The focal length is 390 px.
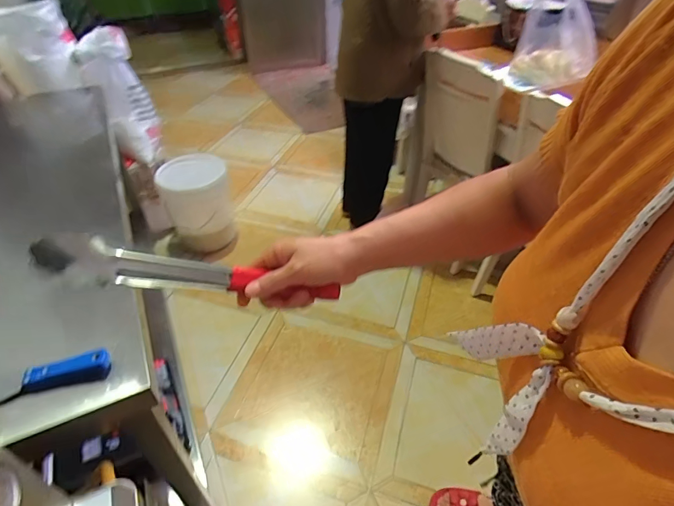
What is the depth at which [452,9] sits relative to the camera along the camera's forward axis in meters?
1.543

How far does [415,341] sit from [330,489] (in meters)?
0.619

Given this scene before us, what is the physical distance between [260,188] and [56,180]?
99.1cm

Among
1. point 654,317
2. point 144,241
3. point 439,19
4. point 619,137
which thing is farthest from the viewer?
point 144,241

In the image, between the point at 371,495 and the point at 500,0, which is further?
the point at 500,0

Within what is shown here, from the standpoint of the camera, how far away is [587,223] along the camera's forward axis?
0.790ft

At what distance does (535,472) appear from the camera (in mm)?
252

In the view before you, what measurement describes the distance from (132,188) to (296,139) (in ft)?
4.195

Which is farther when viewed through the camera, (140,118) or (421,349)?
(140,118)

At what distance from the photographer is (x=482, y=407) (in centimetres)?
130.7

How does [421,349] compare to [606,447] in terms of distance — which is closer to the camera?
[606,447]

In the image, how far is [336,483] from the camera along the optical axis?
3.886 feet

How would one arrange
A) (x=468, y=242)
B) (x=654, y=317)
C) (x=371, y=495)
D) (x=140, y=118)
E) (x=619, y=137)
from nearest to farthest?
(x=654, y=317)
(x=619, y=137)
(x=468, y=242)
(x=371, y=495)
(x=140, y=118)

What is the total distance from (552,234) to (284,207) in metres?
2.012

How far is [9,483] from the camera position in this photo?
430mm

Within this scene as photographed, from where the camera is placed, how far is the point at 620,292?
214mm

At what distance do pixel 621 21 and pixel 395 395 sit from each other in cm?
177.5

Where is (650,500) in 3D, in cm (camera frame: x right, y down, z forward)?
(14.2, 11.2, 17.8)

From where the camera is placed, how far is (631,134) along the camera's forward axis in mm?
226

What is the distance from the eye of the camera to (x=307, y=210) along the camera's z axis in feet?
7.428

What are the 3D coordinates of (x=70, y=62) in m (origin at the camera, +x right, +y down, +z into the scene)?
(-0.962, -0.687, 1.421)

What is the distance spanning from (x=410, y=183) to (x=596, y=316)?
1.937m

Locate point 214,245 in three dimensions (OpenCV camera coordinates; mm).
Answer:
(-598, -39, 1915)
